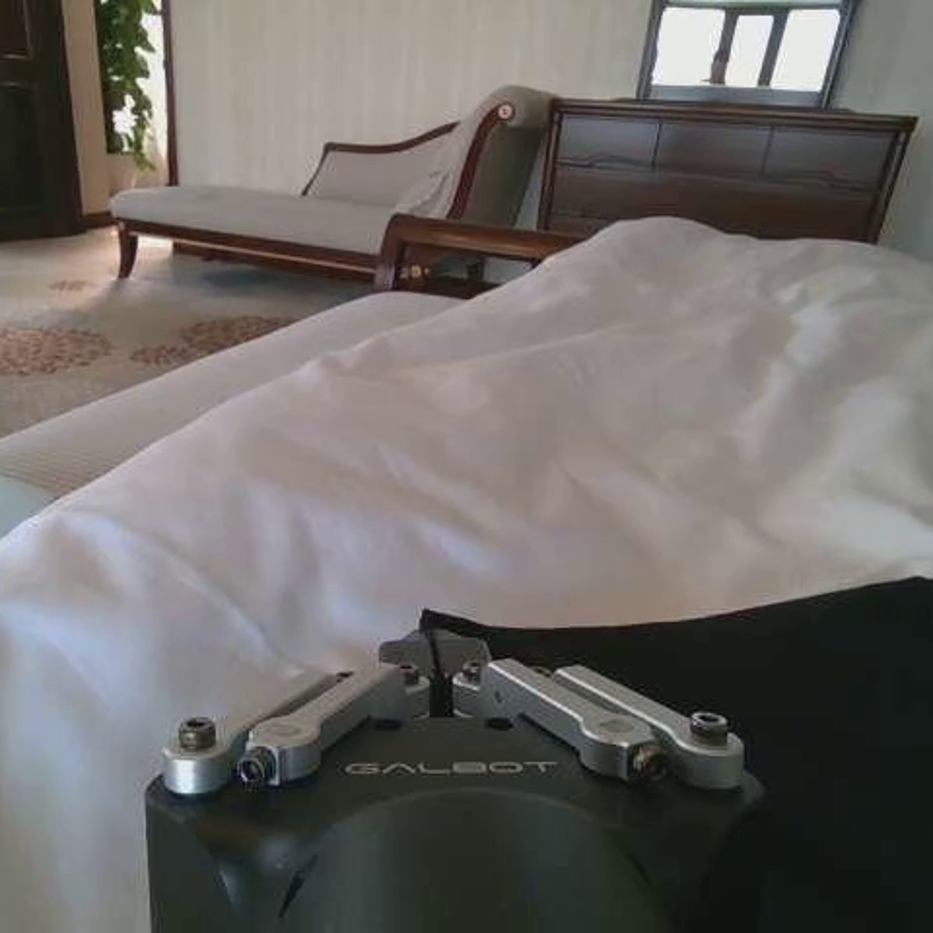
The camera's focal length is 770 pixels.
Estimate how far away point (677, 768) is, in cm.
12.7
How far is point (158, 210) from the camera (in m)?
3.13
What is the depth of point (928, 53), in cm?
254.2
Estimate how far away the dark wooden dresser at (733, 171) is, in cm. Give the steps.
True size ≈ 109.6 cm
Edge pixels: (544, 167), (896, 176)
Size in the image = √((896 − 544)² + (176 − 167)²) = 352 px
Distance from the camera = focal length × true size / size in the image = 770 × 109.6 / 352 = 239.8 cm
